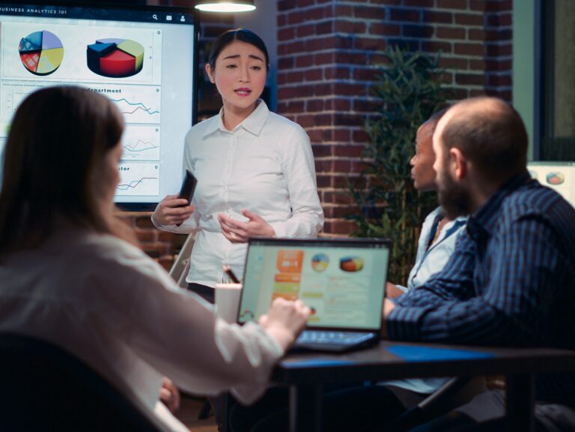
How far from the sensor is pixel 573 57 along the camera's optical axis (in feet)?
17.7

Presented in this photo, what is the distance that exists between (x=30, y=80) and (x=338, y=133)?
7.49 feet

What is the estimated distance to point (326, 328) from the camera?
1.80 m

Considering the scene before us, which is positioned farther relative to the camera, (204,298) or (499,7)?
(499,7)

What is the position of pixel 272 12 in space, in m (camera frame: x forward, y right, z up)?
(5.51, -0.09, 1.20)

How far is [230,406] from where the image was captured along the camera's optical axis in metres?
2.56

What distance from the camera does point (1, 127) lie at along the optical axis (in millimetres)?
2965

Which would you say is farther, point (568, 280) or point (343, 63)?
point (343, 63)

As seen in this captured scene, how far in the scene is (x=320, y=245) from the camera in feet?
5.97

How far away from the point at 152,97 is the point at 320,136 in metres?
2.06

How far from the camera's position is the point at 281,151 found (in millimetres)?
2949

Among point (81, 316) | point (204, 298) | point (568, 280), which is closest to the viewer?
point (81, 316)

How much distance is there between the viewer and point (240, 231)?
2.66m

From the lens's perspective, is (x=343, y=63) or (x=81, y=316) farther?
(x=343, y=63)

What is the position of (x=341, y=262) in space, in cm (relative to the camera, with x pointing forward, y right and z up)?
(181, 10, -9)

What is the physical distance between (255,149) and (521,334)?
1392 mm

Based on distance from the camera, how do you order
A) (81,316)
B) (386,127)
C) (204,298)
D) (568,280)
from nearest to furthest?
(81,316), (568,280), (204,298), (386,127)

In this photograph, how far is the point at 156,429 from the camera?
1.34m

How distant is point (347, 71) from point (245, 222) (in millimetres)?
2463

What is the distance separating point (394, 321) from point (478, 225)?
0.29m

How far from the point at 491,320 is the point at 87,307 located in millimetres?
774

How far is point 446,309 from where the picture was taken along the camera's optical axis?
1.81 metres

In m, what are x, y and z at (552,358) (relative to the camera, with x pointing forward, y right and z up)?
(1.67, 0.47, -0.25)
